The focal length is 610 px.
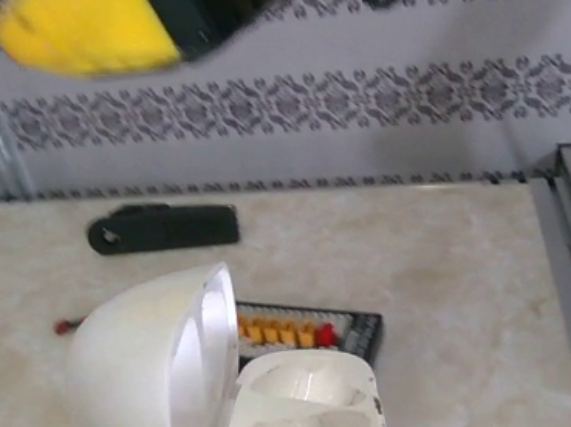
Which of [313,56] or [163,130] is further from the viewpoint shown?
[163,130]

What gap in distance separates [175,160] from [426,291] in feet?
1.420

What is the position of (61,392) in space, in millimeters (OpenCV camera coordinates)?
(-174, 139, 465)

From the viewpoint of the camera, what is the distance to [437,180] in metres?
0.751

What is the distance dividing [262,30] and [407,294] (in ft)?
1.200

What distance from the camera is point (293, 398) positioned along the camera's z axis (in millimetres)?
84

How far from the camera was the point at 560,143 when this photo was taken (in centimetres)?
69.4

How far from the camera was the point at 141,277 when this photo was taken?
594 mm

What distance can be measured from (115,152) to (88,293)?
300 millimetres

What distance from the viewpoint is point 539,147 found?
70.3cm

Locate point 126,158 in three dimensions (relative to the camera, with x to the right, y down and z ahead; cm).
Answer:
(-21.4, -7.3, 83.5)

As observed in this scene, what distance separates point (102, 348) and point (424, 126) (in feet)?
2.254

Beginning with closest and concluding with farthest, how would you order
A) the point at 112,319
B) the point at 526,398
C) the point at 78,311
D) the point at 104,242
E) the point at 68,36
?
1. the point at 112,319
2. the point at 68,36
3. the point at 526,398
4. the point at 78,311
5. the point at 104,242

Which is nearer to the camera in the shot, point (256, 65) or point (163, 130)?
point (256, 65)

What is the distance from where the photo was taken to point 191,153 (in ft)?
2.660

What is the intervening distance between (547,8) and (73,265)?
554 millimetres

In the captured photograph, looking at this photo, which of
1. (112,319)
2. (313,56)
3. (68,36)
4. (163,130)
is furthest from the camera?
(163,130)

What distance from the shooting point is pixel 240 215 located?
0.670m

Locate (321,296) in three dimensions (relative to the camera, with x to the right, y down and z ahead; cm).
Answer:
(3.1, 7.1, 52.0)

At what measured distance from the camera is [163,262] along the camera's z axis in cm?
61.2

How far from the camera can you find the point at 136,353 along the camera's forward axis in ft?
0.224

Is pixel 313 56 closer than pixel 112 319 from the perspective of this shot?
No

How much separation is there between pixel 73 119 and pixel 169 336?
2.660ft
